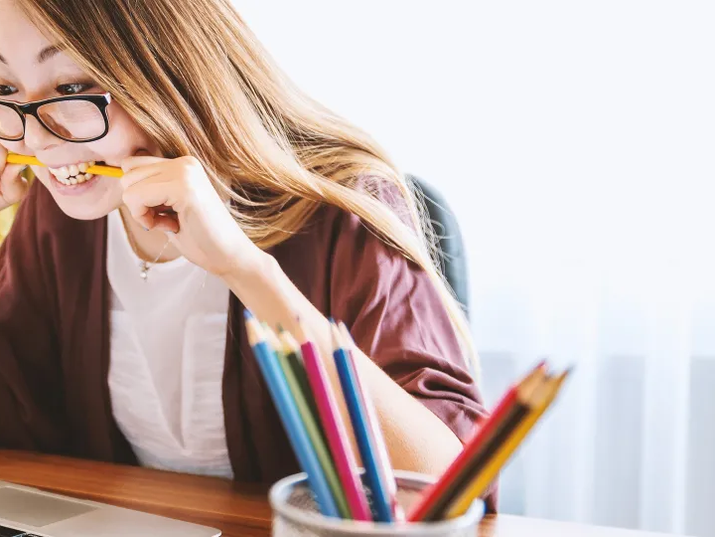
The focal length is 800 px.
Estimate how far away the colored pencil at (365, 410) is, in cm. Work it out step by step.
Opposite edges: (339, 322), (390, 523)
Real size parallel to the image plane: about 9.6 cm
Size in the image = sqrt((390 - 339)^2 + (523 - 322)^2) = 207 px
Distance from the camera = focal length * real size / size in the image = 800 * 9.6 / 207 = 37.1 cm
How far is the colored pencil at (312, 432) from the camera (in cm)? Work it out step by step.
Opposite edges: (276, 336), (349, 518)
Real size parallel to the image plane: about 8.5 cm
Size in the image = sqrt((349 - 276)^2 + (518 - 336)^2) = 196 px
Distance from the camera = focal length * real size / size in the image = 800 * 8.5 / 196 = 34.7 cm
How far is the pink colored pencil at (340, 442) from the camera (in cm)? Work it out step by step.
Opposite edges: (306, 341), (364, 521)
Real size parallel to the image plane: about 8.1 cm
Size in the image = sqrt((364 - 306)^2 + (521 - 341)^2) = 189 px
Distance from the camera = focal length * real size / size in the image = 800 * 8.1 / 189 = 34.3 cm
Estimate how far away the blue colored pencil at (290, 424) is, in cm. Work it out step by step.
Opposite edges: (248, 311), (332, 517)
Real size parallel to the image plane: about 9.4 cm
Size in the image = sqrt((332 - 248)^2 + (517 - 311)^2) = 222 px
Distance from the camera = focal length * real size / size in the image = 800 * 9.4 / 222 = 33.9 cm
